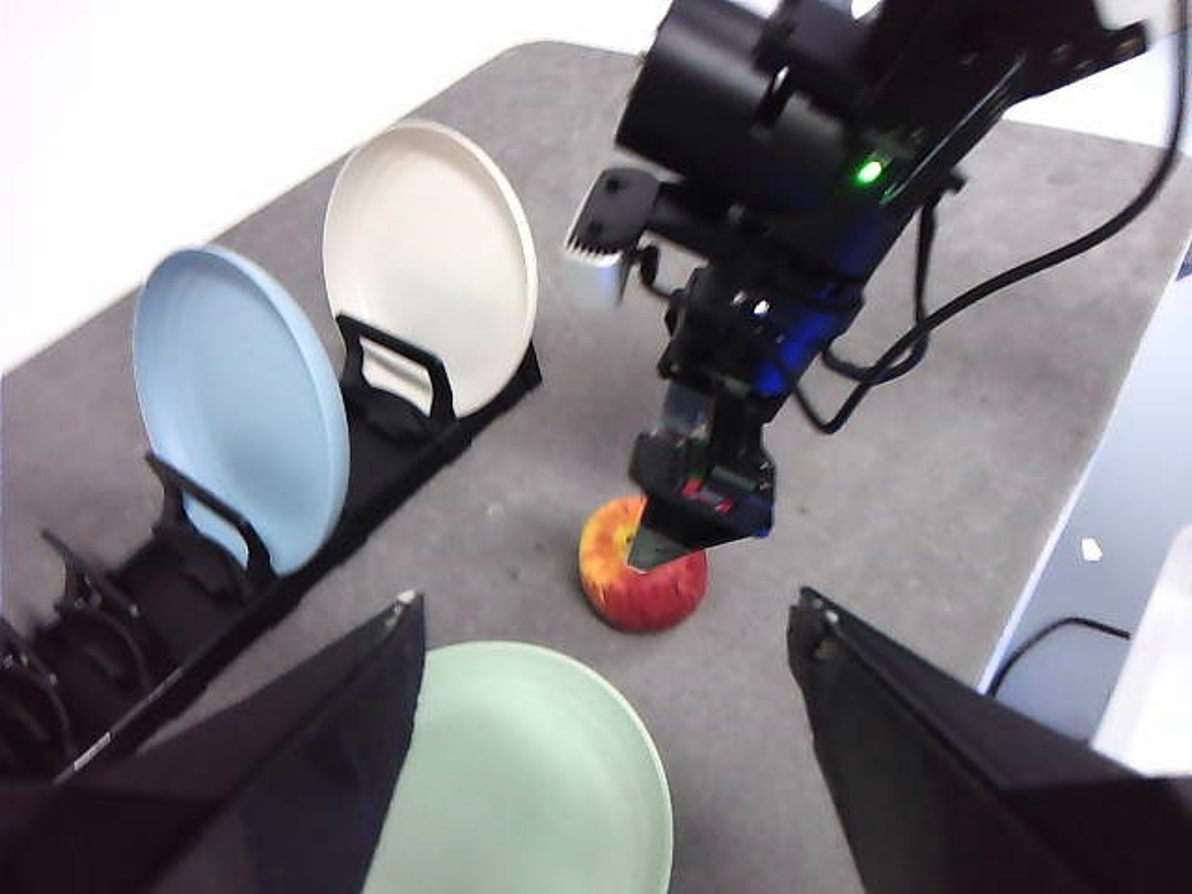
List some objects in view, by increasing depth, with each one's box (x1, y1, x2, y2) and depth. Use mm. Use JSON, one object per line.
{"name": "light green plate", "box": [365, 643, 672, 894], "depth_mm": 428}
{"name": "red apple", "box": [579, 495, 708, 631], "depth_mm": 438}
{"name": "black dish rack", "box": [0, 315, 542, 782], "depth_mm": 496}
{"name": "light blue plate", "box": [134, 246, 348, 574], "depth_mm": 526}
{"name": "white plate", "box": [322, 121, 538, 415], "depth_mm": 600}

